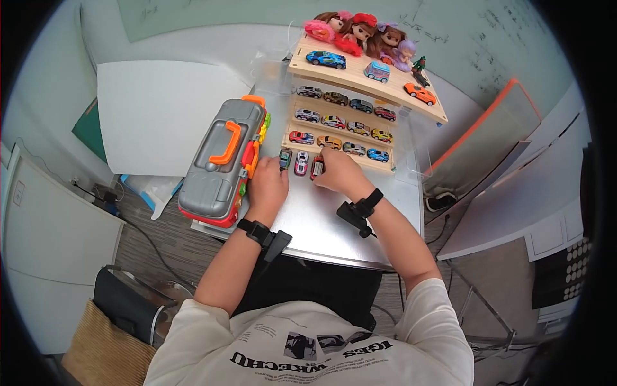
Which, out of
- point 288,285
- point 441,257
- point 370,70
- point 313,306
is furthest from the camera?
point 441,257

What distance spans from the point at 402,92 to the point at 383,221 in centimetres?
24.6

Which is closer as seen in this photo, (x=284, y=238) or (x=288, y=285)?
(x=284, y=238)

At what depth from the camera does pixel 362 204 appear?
35.6 cm

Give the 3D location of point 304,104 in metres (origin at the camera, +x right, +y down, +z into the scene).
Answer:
(0.025, -0.272, 0.565)

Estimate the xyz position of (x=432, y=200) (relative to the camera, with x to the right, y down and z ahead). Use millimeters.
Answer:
(1088, 55, 1306)

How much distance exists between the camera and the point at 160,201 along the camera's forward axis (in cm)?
109.9

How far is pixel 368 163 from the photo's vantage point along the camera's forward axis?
0.516 meters

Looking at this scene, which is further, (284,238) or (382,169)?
(382,169)

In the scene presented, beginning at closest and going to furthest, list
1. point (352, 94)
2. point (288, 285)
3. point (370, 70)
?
1. point (370, 70)
2. point (288, 285)
3. point (352, 94)

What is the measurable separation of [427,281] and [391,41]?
19.15 inches

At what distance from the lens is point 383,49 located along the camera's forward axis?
31.5 cm

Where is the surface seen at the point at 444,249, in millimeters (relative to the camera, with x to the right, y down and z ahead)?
(1191, 449, 1204)

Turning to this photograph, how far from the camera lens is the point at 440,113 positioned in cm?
29.8

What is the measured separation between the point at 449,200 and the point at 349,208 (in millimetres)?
1488

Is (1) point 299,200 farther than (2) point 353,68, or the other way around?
(1) point 299,200

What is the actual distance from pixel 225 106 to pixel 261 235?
28.6 cm

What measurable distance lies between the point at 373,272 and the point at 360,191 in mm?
294

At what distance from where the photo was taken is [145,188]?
1.095 metres

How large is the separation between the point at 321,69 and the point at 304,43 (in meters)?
0.117

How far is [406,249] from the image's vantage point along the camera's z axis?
319 millimetres

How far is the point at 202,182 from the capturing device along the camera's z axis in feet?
0.997

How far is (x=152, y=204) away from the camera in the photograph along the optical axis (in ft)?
3.557
